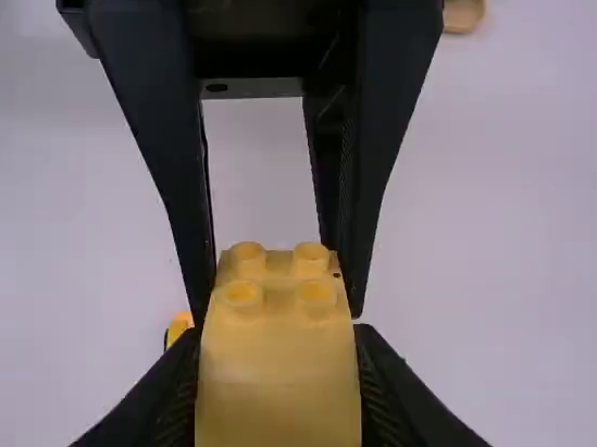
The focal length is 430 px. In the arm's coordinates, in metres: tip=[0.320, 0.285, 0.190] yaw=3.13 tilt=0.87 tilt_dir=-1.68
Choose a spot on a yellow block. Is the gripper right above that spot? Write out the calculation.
Yellow block: pixel (278, 384)
Spot straight below the gripper: (281, 350)
Gap right in the image ≈ -0.002 m
Gap up in the image ≈ -0.007 m
Image right, in the arm's axes = (cos(yaw), sin(yaw)) = (cos(3.13), sin(3.13)) = (-1.000, 0.012)
Image up, in the arm's axes = (-sin(yaw), cos(yaw)) = (-0.012, -1.000)
Move = gap right × image right + gap up × image up = -0.002 × (-1.000, 0.012) + (-0.007) × (-0.012, -1.000) = (0.002, 0.007) m
New position = tip + move = (0.320, 0.285) + (0.002, 0.007) = (0.322, 0.292) m
Length of the move = √(0.002² + 0.007²) = 0.007 m
Lined up (within 0.02 m)? 0.007 < 0.02, so yes
